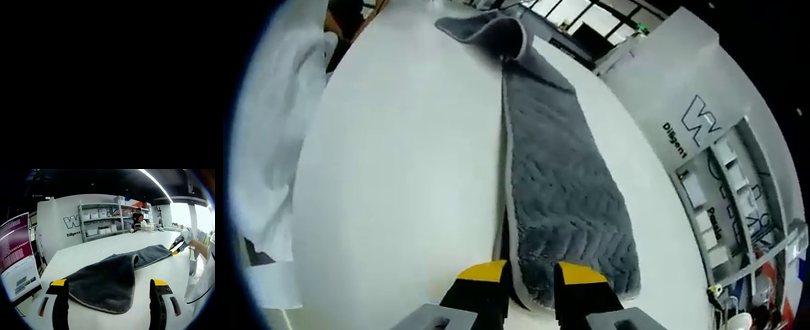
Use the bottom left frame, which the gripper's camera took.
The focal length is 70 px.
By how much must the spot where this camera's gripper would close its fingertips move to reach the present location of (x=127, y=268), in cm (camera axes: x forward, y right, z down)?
(8.6, 5.9, 0.8)

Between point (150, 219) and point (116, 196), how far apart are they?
313.3cm

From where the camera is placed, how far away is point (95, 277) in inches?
9.68

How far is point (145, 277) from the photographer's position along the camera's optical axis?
225mm

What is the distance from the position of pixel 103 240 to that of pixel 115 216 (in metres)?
2.666

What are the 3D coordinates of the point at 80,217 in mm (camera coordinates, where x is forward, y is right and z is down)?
(2335, -1075, -1186)

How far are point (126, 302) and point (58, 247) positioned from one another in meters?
2.767

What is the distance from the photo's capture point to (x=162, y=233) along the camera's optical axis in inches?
41.46

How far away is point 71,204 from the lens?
6.867ft

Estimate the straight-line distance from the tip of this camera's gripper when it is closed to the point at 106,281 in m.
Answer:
0.122

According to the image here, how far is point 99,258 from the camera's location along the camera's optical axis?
457mm

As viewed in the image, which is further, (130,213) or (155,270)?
(130,213)

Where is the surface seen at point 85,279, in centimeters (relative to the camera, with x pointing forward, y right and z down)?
(23.8, -8.7, 11.2)

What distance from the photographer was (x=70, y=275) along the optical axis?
244 mm

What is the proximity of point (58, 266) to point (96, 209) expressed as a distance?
2.920 metres

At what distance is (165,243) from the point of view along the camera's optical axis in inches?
20.97

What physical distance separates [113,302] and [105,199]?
362.0 cm

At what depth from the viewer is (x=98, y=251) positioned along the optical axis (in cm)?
57.2

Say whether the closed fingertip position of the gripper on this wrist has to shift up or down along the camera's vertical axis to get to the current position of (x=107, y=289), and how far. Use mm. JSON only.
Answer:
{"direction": "down", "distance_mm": 74}

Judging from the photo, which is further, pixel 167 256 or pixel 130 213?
pixel 130 213

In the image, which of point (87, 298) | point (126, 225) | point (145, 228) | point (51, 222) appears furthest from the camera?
point (126, 225)

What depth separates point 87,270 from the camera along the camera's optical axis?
0.268m

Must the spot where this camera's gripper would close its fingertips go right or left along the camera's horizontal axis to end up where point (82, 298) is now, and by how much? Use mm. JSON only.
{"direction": "left", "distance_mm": 75}

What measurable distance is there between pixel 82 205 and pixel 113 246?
2048 mm

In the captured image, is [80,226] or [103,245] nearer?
[103,245]

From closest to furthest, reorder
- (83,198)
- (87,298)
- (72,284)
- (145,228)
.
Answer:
(87,298) → (72,284) → (145,228) → (83,198)

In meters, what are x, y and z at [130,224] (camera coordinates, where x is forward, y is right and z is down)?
(3.267, 1.091, -1.216)
